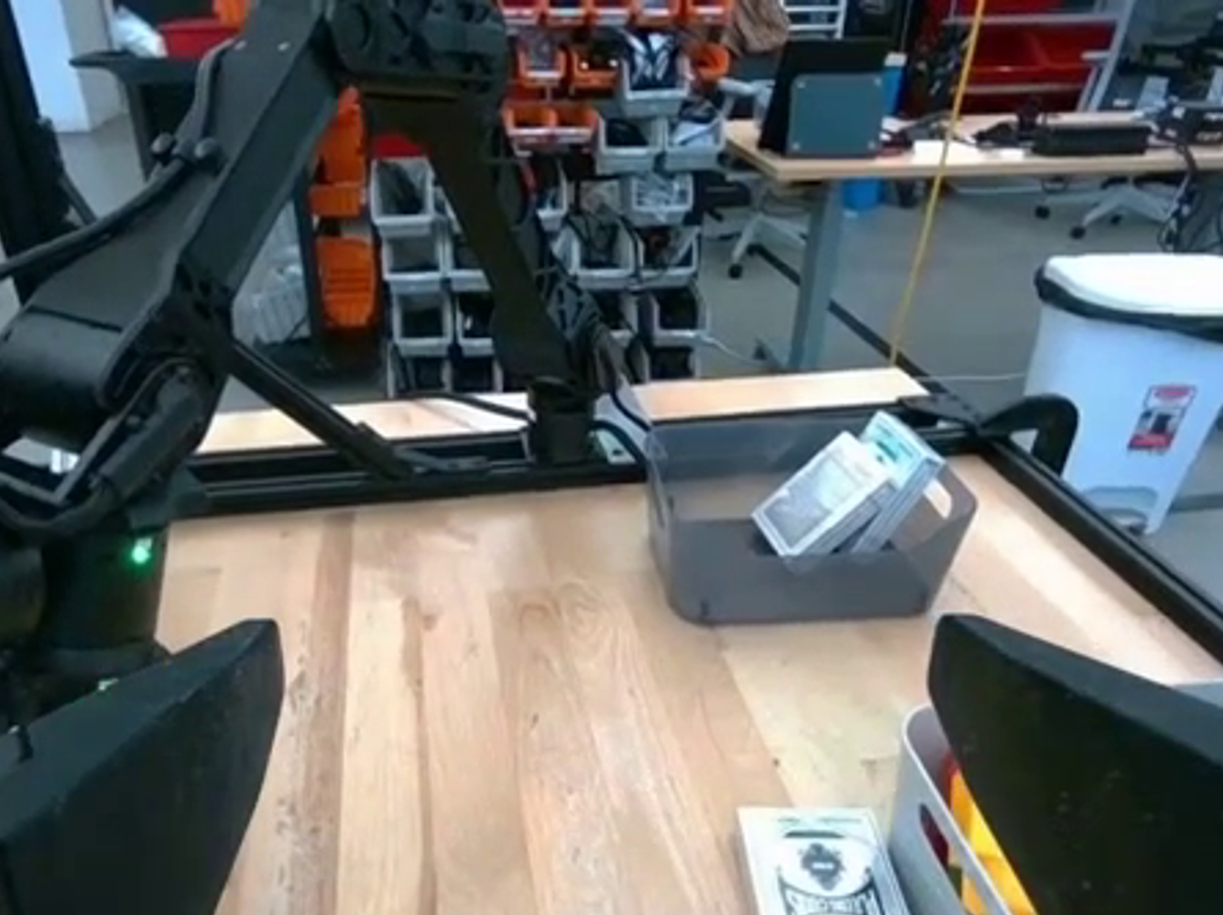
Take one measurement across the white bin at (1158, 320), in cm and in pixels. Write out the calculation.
Physical size: about 44.2 cm
Edges: (1041, 307), (1221, 408)
Apparent size = sqrt((1221 - 1041)^2 + (408 - 307)^2) = 206 px
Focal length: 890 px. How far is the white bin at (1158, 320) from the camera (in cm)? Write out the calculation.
Depth = focal length * physical size / apparent size = 890 * 44.2 / 206 = 191.0 cm
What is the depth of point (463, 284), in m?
2.281
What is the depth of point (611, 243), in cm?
231.9
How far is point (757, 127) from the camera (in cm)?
241.2
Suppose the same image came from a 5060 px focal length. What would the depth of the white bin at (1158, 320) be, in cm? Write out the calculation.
Depth = focal length * physical size / apparent size = 5060 * 44.2 / 206 = 1085.7 cm
